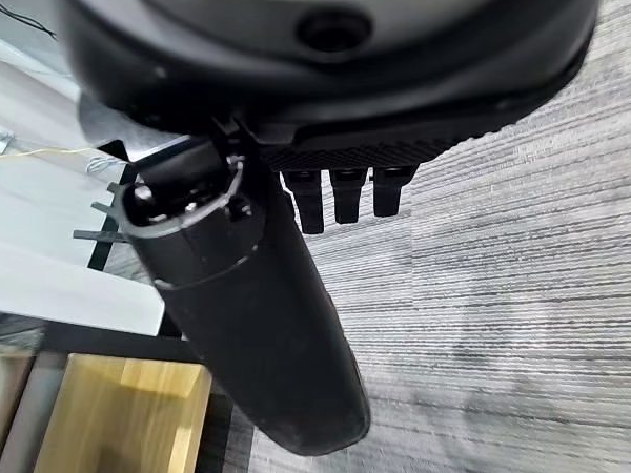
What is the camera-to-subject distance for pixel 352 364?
10.7cm

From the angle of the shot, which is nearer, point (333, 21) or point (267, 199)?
point (333, 21)

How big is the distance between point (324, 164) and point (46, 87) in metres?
1.35

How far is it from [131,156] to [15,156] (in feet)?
4.30

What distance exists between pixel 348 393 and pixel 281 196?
70 millimetres

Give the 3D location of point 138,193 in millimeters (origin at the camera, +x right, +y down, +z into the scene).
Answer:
(-36, -9, 63)

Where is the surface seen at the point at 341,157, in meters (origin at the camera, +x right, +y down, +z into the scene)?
(0.005, -0.017, 0.070)

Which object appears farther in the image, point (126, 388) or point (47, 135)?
point (47, 135)

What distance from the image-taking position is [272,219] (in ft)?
0.24

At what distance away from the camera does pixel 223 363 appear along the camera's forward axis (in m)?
0.08

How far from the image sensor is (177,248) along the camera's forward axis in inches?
2.39

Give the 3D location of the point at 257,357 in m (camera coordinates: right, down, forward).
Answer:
(-0.015, 0.031, 0.080)

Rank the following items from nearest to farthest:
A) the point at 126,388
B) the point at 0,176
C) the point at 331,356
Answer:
the point at 331,356 < the point at 126,388 < the point at 0,176

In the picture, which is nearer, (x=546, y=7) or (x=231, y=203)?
(x=546, y=7)

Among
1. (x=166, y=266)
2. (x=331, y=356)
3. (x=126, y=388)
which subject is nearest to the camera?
(x=166, y=266)

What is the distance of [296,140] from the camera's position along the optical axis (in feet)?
0.20

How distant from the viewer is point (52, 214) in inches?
40.63

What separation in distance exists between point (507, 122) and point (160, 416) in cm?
54.1

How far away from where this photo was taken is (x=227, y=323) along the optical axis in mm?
73

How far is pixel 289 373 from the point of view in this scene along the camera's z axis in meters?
0.09

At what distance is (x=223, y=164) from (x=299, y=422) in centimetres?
7.9

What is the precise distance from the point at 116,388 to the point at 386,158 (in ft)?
2.13

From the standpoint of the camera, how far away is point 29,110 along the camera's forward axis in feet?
3.23
